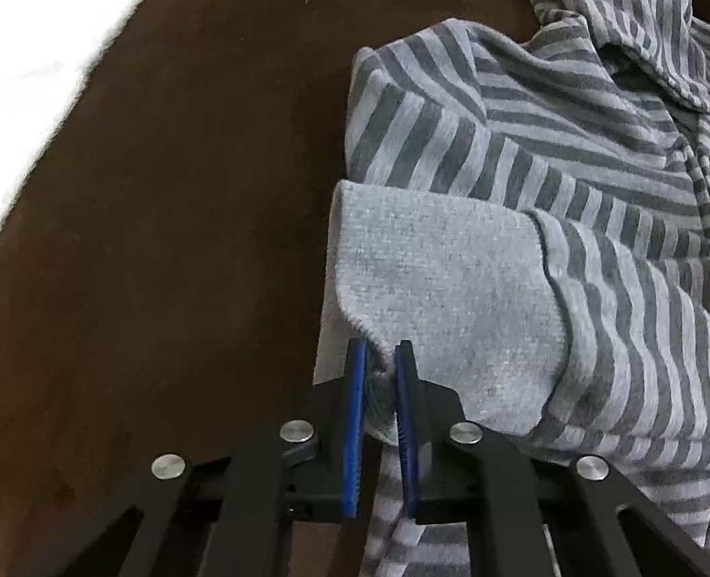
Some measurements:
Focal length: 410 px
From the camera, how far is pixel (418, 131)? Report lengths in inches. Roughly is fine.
Pixel (418, 131) sits about 7 inches away.

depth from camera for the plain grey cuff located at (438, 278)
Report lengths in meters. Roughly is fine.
About 0.14 meters.

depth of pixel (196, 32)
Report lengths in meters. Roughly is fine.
I'd estimate 0.22 meters.

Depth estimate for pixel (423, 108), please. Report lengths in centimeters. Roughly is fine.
Around 17 centimeters.

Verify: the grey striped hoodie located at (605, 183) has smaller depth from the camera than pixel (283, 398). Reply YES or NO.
NO

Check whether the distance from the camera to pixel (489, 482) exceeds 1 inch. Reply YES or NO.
YES

